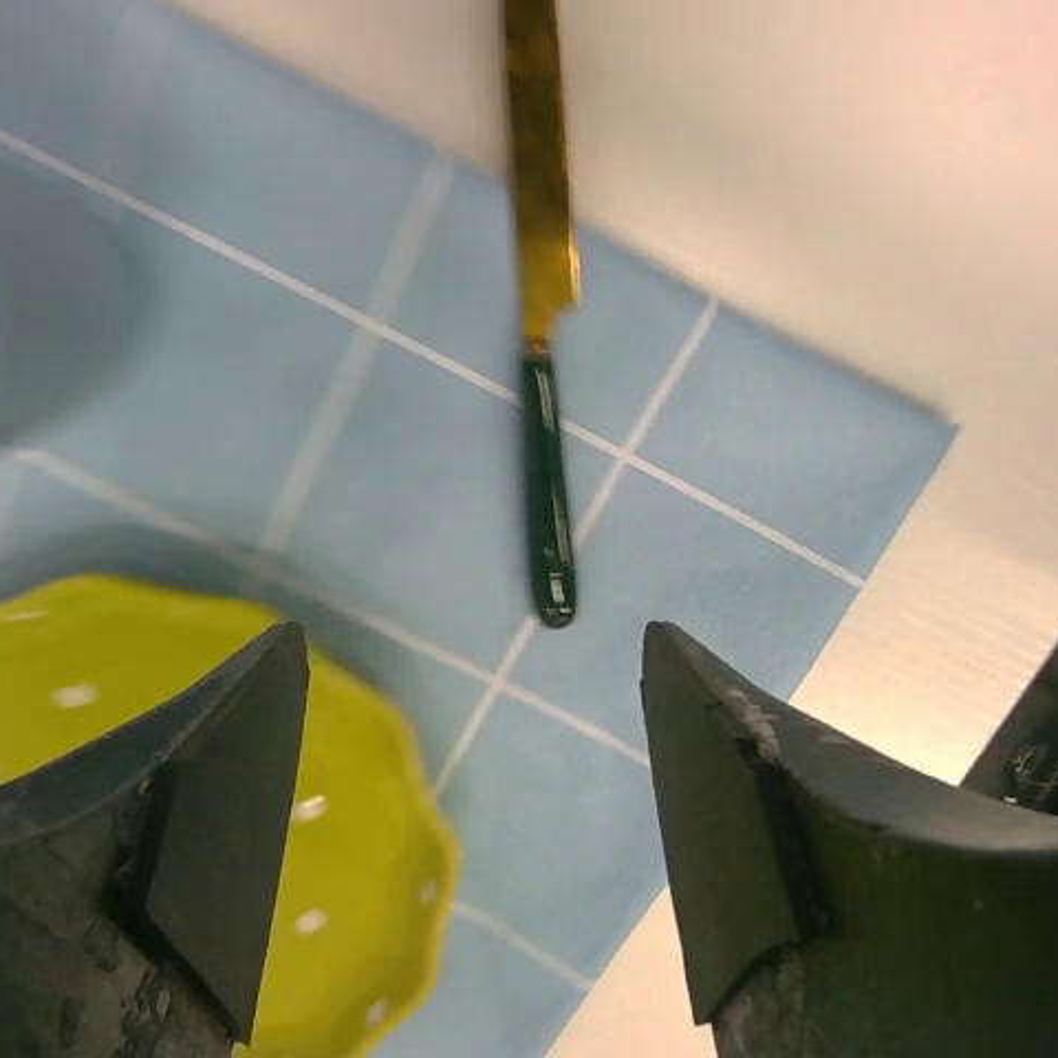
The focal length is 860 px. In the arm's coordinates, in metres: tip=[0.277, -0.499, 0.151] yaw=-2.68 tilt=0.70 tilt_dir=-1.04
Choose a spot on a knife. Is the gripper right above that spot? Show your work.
Knife: pixel (532, 38)
Spot straight below the gripper: (497, 524)
Gap right in the picture ≈ 0.010 m
Gap up in the picture ≈ 0.132 m
Picture right, in the arm's axes = (cos(yaw), sin(yaw)) = (cos(-2.68), sin(-2.68)) = (-0.895, -0.445)
Picture up, in the arm's axes = (-sin(yaw), cos(yaw)) = (0.445, -0.895)
Move = gap right × picture right + gap up × picture up = 0.010 × (-0.895, -0.445) + 0.132 × (0.445, -0.895) = (0.050, -0.123) m
Goal = tip + move = (0.277, -0.499) + (0.050, -0.123) = (0.327, -0.622) m
Length of the move = √(0.050² + (-0.123)²) = 0.133 m
Lined up (within 0.02 m)? 0.133 ≥ 0.02, so no
